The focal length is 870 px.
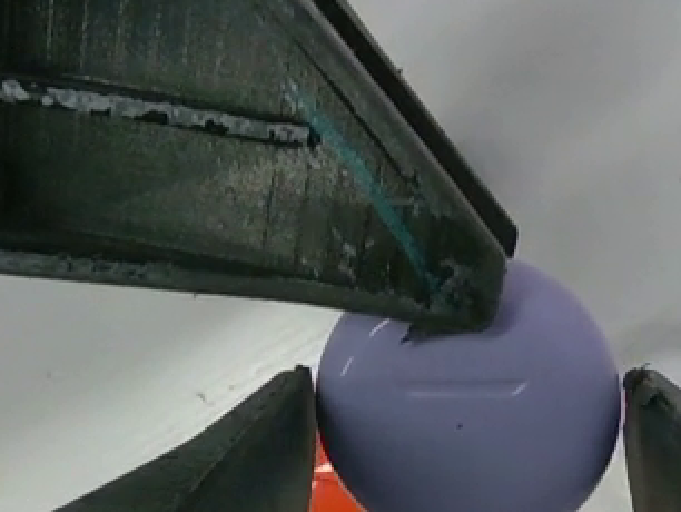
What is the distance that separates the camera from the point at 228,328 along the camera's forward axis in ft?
1.029

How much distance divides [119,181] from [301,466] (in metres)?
0.050

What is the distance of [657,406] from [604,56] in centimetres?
19.5

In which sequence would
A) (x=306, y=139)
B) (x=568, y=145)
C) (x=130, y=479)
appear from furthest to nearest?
1. (x=568, y=145)
2. (x=306, y=139)
3. (x=130, y=479)

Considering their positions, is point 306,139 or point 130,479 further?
point 306,139

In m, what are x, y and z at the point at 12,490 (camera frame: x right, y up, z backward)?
(-0.116, -0.085, -0.329)

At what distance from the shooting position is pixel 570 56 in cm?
29.1

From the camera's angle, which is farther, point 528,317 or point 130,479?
point 528,317

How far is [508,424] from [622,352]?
0.149m

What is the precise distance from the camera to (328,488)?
26.9 centimetres

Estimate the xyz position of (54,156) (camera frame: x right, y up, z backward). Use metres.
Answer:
(-0.039, 0.013, -0.128)

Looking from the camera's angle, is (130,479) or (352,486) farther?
(352,486)

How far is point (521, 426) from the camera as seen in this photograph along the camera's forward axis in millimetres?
129

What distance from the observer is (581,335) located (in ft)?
0.434

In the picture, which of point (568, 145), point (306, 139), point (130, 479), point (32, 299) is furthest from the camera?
point (32, 299)

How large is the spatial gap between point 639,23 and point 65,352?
23.5 cm

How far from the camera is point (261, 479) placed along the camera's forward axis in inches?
4.42

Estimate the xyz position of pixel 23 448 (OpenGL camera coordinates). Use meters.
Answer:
(-0.113, -0.070, -0.331)

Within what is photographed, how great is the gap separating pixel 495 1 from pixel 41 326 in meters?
0.203

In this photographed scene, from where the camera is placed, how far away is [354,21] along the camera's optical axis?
0.141m

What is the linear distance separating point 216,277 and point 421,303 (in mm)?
29

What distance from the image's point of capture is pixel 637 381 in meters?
0.132

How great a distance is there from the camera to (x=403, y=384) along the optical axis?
5.21 inches
